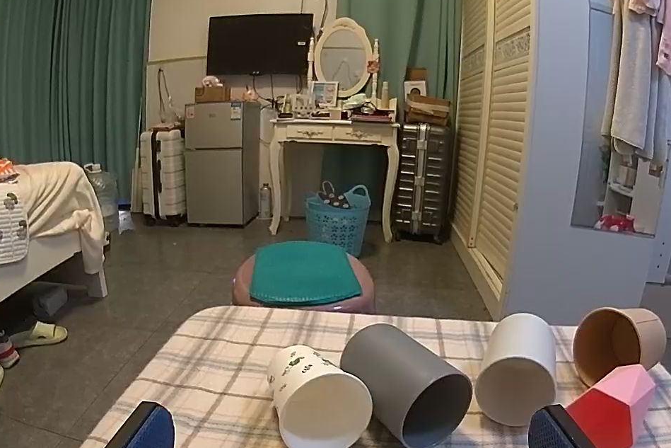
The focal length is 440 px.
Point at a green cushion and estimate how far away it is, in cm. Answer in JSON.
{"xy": [300, 273], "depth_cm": 77.7}
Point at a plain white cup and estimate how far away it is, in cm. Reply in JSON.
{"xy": [324, 407], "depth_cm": 30.2}
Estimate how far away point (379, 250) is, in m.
2.416
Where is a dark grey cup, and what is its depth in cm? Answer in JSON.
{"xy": [430, 381], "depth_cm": 29.9}
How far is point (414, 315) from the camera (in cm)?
170.9
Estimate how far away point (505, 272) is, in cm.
152.8
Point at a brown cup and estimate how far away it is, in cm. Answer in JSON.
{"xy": [611, 337], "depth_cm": 43.9}
